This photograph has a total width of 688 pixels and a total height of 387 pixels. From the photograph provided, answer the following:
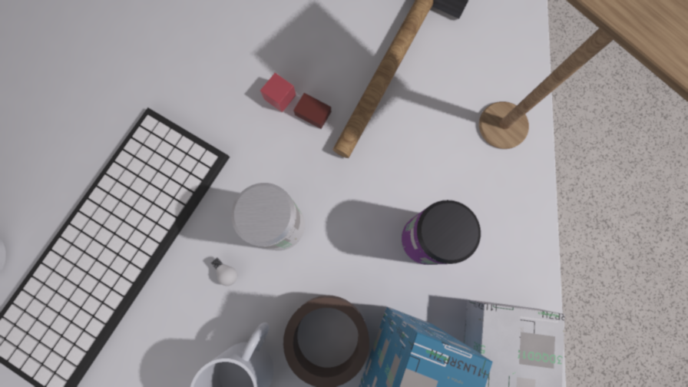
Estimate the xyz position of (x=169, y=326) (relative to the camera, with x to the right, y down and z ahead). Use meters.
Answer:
(-0.219, 0.167, 0.524)

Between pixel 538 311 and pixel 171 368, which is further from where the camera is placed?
pixel 171 368

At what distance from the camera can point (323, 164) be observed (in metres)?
0.561

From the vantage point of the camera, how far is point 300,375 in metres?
0.469

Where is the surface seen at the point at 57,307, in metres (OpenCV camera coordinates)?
(-0.351, 0.140, 0.511)

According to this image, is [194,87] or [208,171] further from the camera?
[194,87]

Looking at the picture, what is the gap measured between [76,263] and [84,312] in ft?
0.204

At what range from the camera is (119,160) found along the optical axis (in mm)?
544

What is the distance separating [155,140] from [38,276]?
8.64 inches

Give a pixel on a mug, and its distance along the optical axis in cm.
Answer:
[233,372], 51.1 cm

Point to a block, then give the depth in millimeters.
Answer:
(312, 110), 555 millimeters

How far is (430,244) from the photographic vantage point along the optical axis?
42.1 cm

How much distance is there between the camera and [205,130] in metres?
0.569

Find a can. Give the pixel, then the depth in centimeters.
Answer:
[267, 217], 42.6 centimeters

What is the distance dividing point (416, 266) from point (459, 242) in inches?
4.97

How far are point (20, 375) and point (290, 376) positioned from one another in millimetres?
323

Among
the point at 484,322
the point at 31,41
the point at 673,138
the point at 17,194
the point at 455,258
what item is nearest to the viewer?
the point at 455,258

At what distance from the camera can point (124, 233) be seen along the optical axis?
1.729ft

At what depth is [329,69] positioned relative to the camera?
0.586 m

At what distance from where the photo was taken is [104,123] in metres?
0.571
